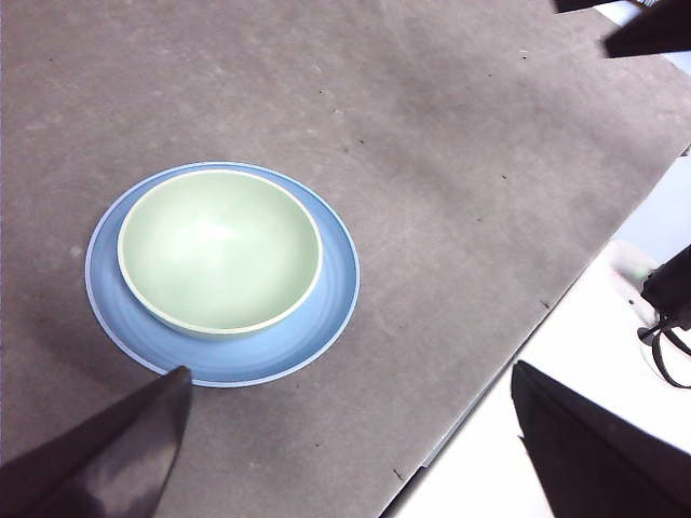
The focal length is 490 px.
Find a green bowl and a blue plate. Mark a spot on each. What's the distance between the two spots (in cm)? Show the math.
Green bowl: at (215, 247), depth ≈ 40.1 cm
Blue plate: at (336, 283), depth ≈ 40.4 cm
Offset in the image plane ≈ 10.3 cm
Depth offset = 40.4 - 40.1 = 0.3 cm
Straight-line distance = sqrt(offset in the image plane^2 + depth offset^2) = sqrt(10.3^2 + 0.3^2) = 10.3 cm
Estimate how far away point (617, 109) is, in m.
0.696
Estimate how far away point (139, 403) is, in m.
0.101
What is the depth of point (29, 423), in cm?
30.5
